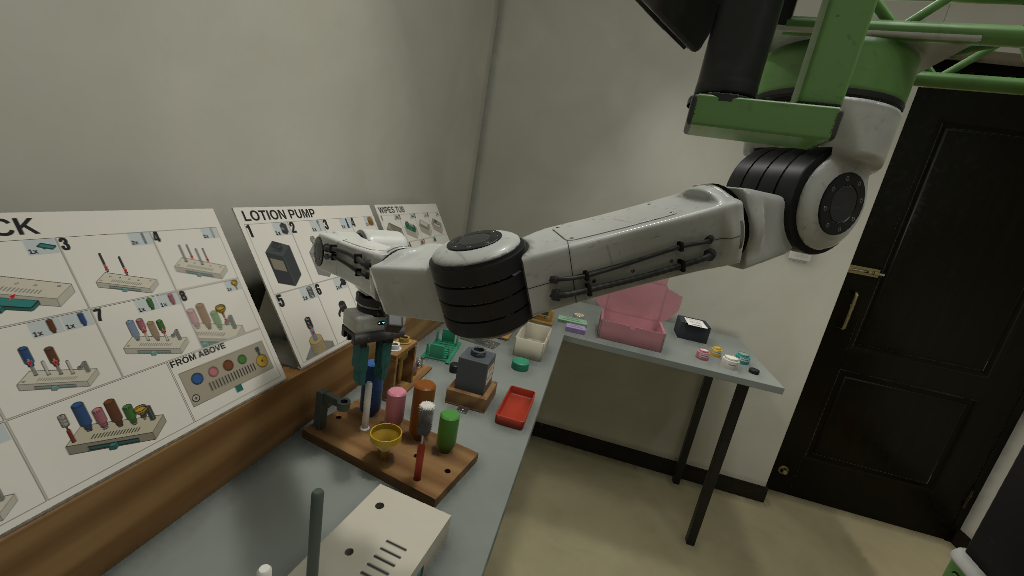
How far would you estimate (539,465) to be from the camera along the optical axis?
6.683 ft

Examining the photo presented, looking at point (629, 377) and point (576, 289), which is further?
point (629, 377)

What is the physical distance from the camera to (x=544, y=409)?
2.238 metres

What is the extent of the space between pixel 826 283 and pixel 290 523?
211.8 centimetres

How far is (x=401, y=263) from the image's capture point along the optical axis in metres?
0.436

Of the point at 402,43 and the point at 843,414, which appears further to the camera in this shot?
the point at 843,414

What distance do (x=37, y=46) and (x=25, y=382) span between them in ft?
1.273

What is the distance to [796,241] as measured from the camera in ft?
1.457

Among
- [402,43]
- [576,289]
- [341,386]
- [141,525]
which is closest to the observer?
[576,289]

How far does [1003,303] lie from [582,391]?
1848 millimetres

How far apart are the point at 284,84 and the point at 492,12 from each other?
4.376 ft

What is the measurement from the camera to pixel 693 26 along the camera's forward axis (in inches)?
13.69

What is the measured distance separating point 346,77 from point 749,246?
0.986 m

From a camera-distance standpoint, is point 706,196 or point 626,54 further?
point 626,54

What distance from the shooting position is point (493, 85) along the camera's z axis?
77.06 inches

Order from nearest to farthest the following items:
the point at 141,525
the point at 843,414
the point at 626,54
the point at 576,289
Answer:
the point at 576,289, the point at 141,525, the point at 626,54, the point at 843,414

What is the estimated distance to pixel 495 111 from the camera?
1.979 meters

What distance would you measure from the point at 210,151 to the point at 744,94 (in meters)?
0.809

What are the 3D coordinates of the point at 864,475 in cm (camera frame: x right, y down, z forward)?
(174.3, 92.7, 204.3)

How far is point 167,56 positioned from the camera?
61.6 centimetres

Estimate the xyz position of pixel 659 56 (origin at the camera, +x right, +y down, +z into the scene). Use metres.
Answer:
(0.635, -0.997, 1.778)

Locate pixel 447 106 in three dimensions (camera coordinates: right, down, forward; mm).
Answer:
(-249, -699, 1591)

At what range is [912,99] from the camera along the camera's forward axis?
1.613 meters
